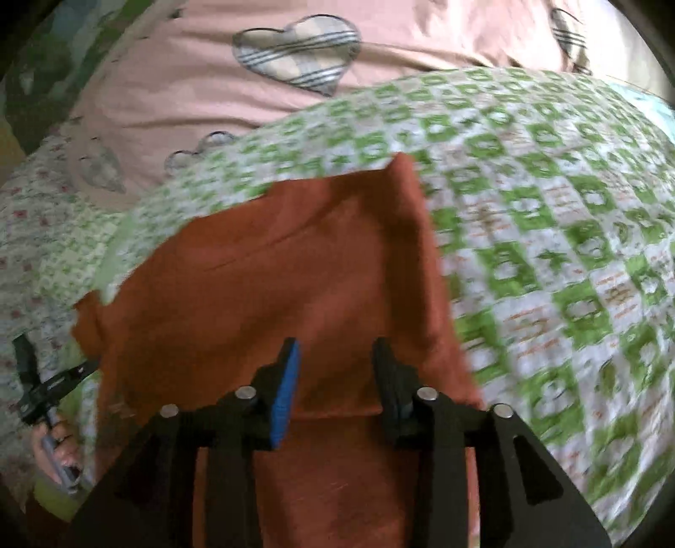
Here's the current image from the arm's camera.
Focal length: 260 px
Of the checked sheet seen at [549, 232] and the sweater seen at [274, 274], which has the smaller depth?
Should be the checked sheet.
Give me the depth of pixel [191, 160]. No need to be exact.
That's 47 cm.
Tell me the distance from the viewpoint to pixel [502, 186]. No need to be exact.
Around 18 cm.
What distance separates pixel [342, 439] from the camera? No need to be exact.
It's 13 cm away.
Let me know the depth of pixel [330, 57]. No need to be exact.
32 cm, roughly.
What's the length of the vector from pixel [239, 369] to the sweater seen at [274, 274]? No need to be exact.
That's roughly 9 cm.
